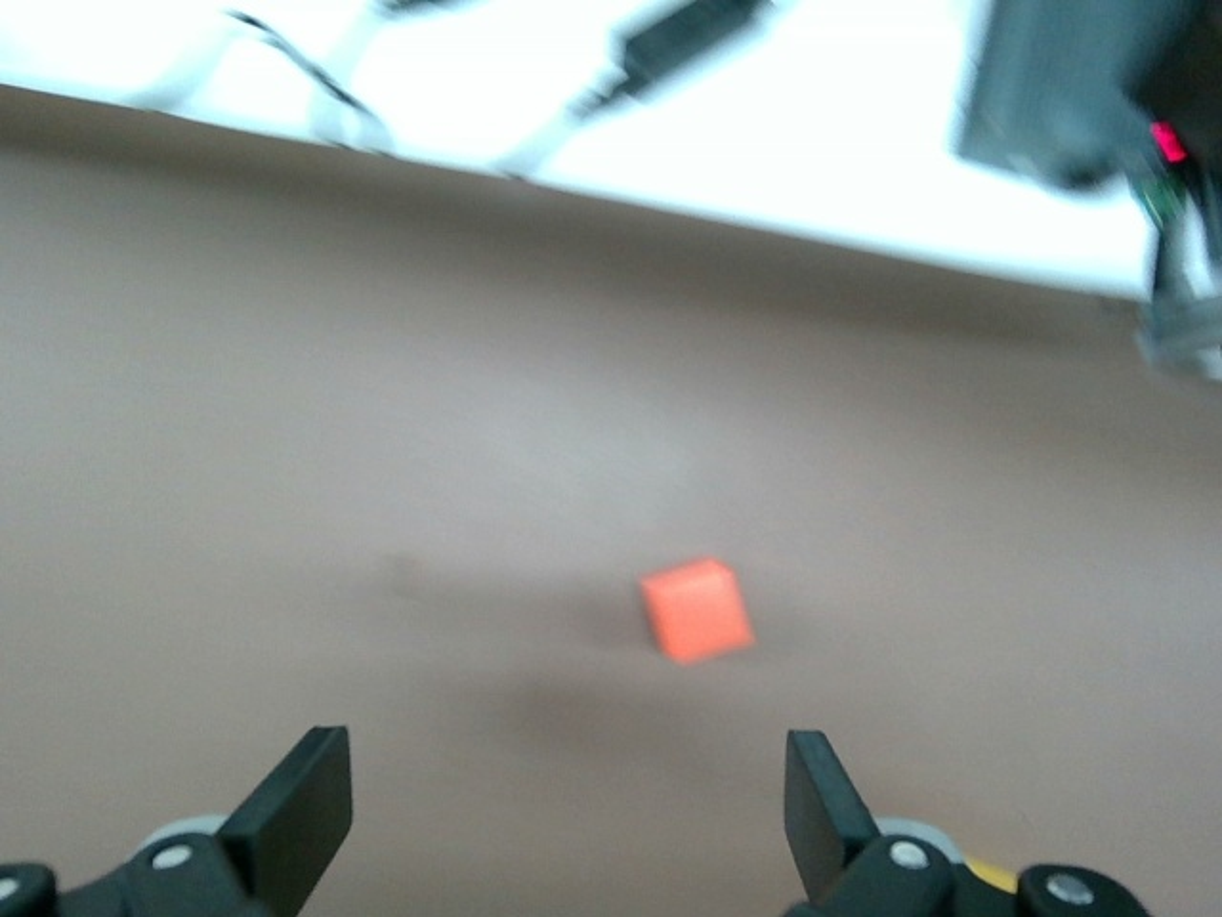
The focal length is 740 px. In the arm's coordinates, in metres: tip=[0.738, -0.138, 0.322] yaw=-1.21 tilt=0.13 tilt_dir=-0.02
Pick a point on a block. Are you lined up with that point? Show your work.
Block: pixel (694, 600)
Going straight down, the gripper lands at: (579, 575)
Offset right in the picture ~ 0.070 m
Offset up in the picture ~ -0.013 m
Picture right, in the arm's axes = (cos(yaw), sin(yaw)) = (cos(-1.21), sin(-1.21)) = (0.353, -0.936)
Picture up, in the arm's axes = (-sin(yaw), cos(yaw)) = (0.936, 0.353)
Move = offset right * picture right + offset up * picture up = 0.070 * (0.353, -0.936) + (-0.013) * (0.936, 0.353) = (0.013, -0.070) m
Goal = tip + move = (0.738, -0.138) + (0.013, -0.070) = (0.751, -0.208) m
Distance to move = sqrt(0.013**2 + (-0.070)**2) = 0.071 m
Lined up (within 0.02 m)? 0.071 >= 0.02, so no
